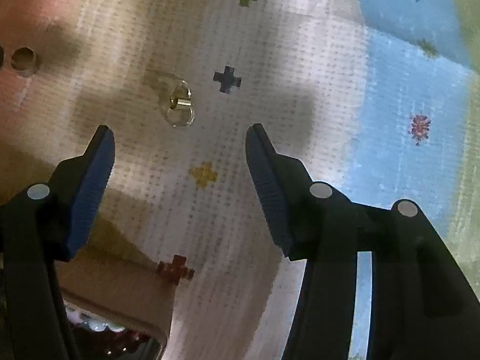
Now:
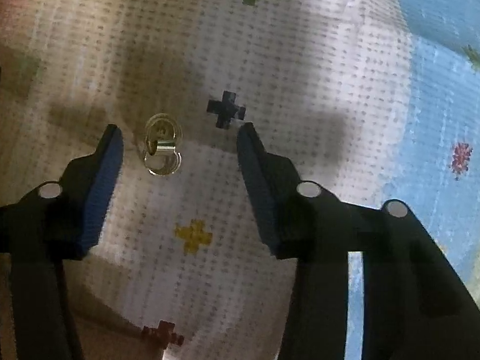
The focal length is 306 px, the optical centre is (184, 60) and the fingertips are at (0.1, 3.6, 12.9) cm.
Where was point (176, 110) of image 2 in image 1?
[190, 79]
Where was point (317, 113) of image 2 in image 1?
[294, 83]
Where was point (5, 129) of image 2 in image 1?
[52, 95]
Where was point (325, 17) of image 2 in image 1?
[300, 14]
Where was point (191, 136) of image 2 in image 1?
[201, 98]
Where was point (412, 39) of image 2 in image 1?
[368, 30]
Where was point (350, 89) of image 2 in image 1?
[319, 66]
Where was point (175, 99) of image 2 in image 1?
[189, 71]
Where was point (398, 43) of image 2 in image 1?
[356, 33]
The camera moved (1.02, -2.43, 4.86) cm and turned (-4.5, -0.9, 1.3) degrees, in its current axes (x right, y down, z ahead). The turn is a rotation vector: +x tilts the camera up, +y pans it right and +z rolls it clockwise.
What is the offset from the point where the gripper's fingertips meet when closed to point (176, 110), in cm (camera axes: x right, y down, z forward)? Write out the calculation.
Match in image 1: (190, 79)
Lens distortion: small
Without the rotation = (190, 79) rotated by (4.5, 0.9, -1.3) degrees = (195, 55)
Disparity in y = 55 - 110 = -55 px
Pixels from centre = 55 - 60 = -5 px
Depth = (focal length * move down - pixels from centre * move ahead) / disparity = (306 * (-2.43) - (-5) * 4.86) / (-55) = (-743.58 - (-24.3)) / (-55) = -719.28 / (-55) = 13.1 cm
Right of the camera = (x - centre x) * depth / focal length = (176 - 184) * 13.1 / 306 = -0.3 cm
Down from the camera = (y - centre y) * depth / focal length = (110 - 60) * 13.1 / 306 = 2.1 cm
From the fingertips = (right, down, depth) - fingertips = (-0.3, 2.1, 13.1) - (0.1, 3.6, 12.9) = (-0.4, -1.5, 0.2) cm
Between the fingers? maybe
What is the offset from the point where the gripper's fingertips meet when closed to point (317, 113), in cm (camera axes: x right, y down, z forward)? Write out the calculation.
Match in image 1: (294, 83)
Lens distortion: significant, but it mostly cancels in the depth
Without the rotation = (294, 83) rotated by (4.5, 0.9, -1.3) degrees = (299, 56)
Disparity in y = 56 - 113 = -57 px
Pixels from centre = 56 - 60 = -4 px
Depth = (focal length * move down - pixels from centre * move ahead) / disparity = (306 * (-2.43) - (-4) * 4.86) / (-57) = (-743.58 - (-19.44)) / (-57) = -724.14 / (-57) = 12.7 cm
Right of the camera ~ 6.0 cm
Down from the camera ~ 2.4 cm
From the fingertips = (right, down, depth) - fingertips = (6.0, 2.4, 12.7) - (0.1, 3.6, 12.9) = (5.9, -1.2, -0.2) cm
Between the fingers? no
